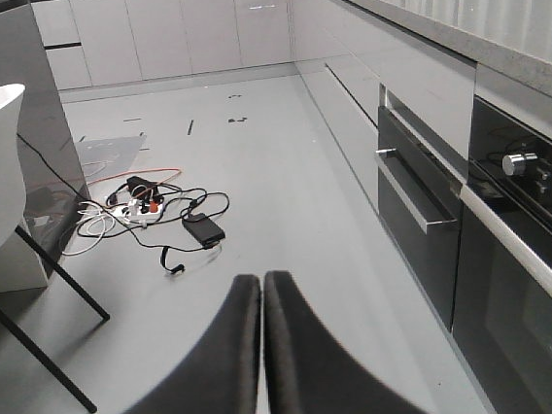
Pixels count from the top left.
Checking the surface at (207, 23) against the surface at (198, 137), the farther from the camera turns out to be the surface at (207, 23).
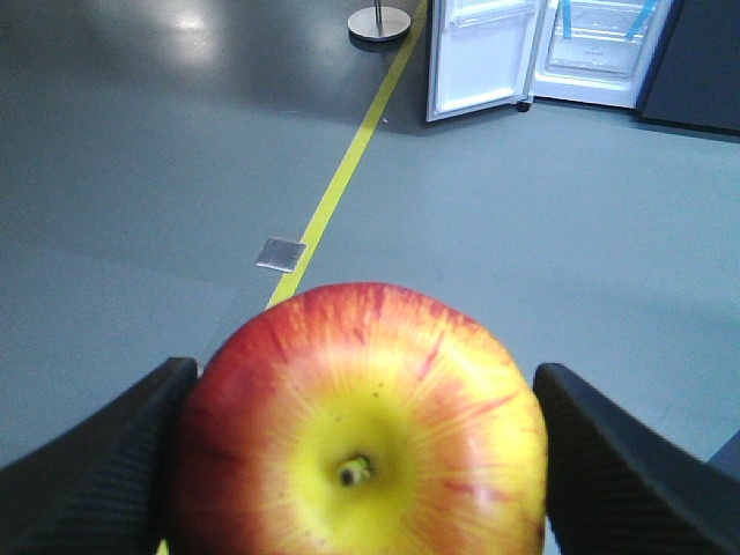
Checking the surface at (722, 131) against the surface at (45, 397), the farther from the camera turns out to be the surface at (722, 131).
